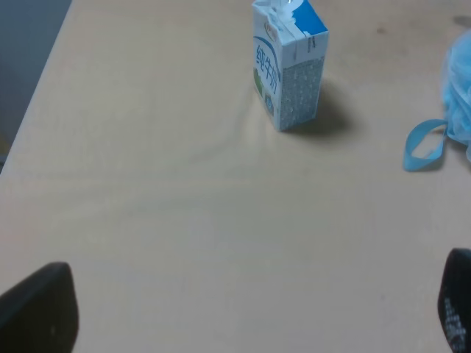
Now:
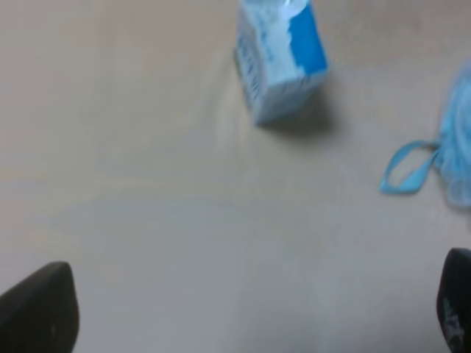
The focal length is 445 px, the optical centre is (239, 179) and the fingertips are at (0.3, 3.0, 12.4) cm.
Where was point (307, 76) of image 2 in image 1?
[312, 36]
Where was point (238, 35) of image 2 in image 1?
[255, 48]
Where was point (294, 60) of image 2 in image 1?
[300, 30]
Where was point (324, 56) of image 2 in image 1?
[324, 25]
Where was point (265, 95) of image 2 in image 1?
[281, 66]
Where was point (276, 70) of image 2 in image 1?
[286, 36]
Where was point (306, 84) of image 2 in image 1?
[313, 47]
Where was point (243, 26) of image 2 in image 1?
[257, 30]
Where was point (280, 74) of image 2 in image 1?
[290, 38]
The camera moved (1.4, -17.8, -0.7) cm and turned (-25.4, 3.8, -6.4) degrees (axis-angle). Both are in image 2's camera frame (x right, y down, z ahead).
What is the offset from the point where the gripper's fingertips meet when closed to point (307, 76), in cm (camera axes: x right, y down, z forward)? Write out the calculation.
Same point in image 1: (312, 36)
Lens distortion: small
Corrected for the turn = (312, 36) rotated by (25.4, -3.8, 6.4) degrees = (332, -223)
Shift in y = -223 − 76 = -299 px
Pixels from centre = -223 − 179 = -402 px
Depth = (focal length × move down − pixels from centre × move ahead) ÷ shift = (445 × (-17.8) − (-402) × (-0.7)) ÷ (-299) = (-7921 − 281.4) ÷ (-299) = -8202.4 ÷ (-299) = 27.4 cm
Right of the camera = (x − centre x) × depth ÷ focal length = (307 − 239) × 27.4 ÷ 445 = 4.2 cm
Down from the camera = (y − centre y) × depth ÷ focal length = (76 − 179) × 27.4 ÷ 445 = -6.3 cm
From the fingertips = (right, down, depth) − fingertips = (4.2, -6.3, 27.4) − (0.3, 3.0, 12.4) = (3.9, -9.3, 15.0) cm
Between the fingers? no
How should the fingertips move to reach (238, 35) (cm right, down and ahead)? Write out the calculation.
Same point in image 1: (255, 48)
Lens distortion: small
Corrected for the turn = (255, 48) rotated by (25.4, -3.8, 6.4) degrees = (257, -216)
Shift in y = -216 − 35 = -251 px
Pixels from centre = -216 − 179 = -395 px
Depth = (focal length × move down − pixels from centre × move ahead) ÷ shift = (445 × (-17.8) − (-395) × (-0.7)) ÷ (-251) = (-7921 − 276.5) ÷ (-251) = -8197.5 ÷ (-251) = 32.7 cm
Right of the camera = (x − centre x) × depth ÷ focal length = (238 − 239) × 32.7 ÷ 445 = -0.1 cm
Down from the camera = (y − centre y) × depth ÷ focal length = (35 − 179) × 32.7 ÷ 445 = -10.6 cm
From the fingertips = (right, down, depth) − fingertips = (-0.1, -10.6, 32.7) − (0.3, 3.0, 12.4) = (-0.4, -13.6, 20.3) cm
Between the fingers? no
